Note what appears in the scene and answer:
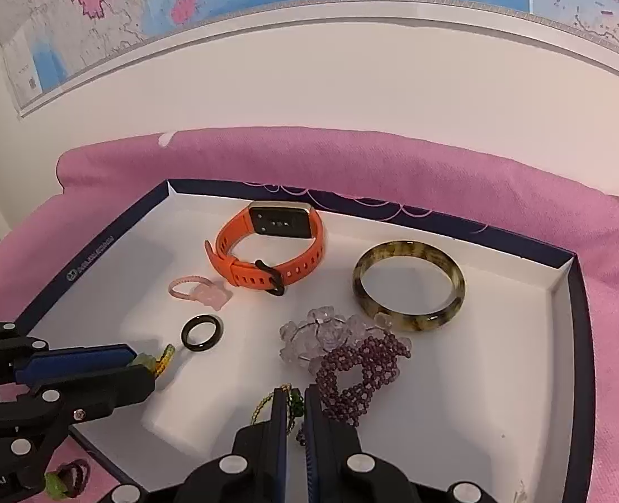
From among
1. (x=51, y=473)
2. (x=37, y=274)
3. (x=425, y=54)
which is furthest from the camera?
(x=37, y=274)

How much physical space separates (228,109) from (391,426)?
299mm

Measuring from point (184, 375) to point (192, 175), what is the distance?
0.24m

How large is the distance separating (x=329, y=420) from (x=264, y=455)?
2.5 centimetres

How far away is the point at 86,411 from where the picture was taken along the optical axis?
0.10m

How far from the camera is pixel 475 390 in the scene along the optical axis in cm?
13.1

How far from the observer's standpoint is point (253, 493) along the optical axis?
0.06 metres

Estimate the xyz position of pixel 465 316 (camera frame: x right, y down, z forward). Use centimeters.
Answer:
(8.1, 3.1, 16.3)

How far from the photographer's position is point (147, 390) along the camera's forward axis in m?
0.13

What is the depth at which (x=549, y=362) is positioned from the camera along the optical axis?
135 mm

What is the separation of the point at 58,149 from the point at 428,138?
58.8 centimetres

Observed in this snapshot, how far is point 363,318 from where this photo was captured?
16.9 cm

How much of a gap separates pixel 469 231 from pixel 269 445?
0.15 m

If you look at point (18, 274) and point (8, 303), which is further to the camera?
point (18, 274)

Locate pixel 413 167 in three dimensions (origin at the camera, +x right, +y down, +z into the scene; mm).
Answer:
(76, -64, 242)

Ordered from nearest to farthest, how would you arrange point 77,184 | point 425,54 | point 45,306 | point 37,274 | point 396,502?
point 396,502, point 45,306, point 425,54, point 37,274, point 77,184

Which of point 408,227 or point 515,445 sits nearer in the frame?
point 515,445

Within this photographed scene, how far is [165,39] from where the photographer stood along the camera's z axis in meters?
0.28

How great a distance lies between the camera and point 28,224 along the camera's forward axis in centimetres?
34.8

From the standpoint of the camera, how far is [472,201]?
230mm

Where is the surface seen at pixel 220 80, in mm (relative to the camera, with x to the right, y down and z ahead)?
(-79, -165, 288)

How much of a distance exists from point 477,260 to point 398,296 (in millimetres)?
55

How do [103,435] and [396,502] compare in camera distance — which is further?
[103,435]
